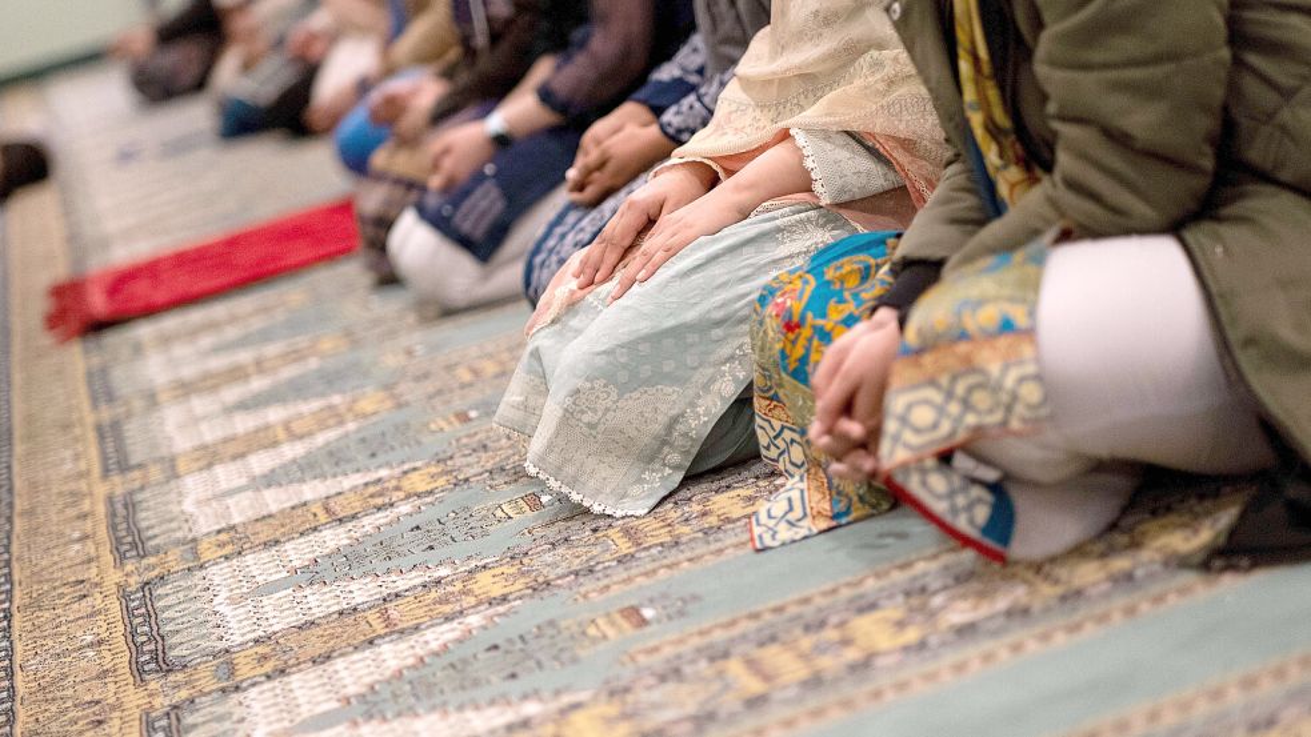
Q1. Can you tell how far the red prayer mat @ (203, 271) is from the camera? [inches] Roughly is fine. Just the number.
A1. 157

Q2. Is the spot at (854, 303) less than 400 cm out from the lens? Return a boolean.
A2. True

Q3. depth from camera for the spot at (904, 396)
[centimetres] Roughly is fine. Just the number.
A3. 178

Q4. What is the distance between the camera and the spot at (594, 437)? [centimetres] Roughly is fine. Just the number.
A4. 220

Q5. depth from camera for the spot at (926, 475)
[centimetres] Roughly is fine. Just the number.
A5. 182

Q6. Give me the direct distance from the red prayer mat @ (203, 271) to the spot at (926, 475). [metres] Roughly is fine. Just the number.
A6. 2.39

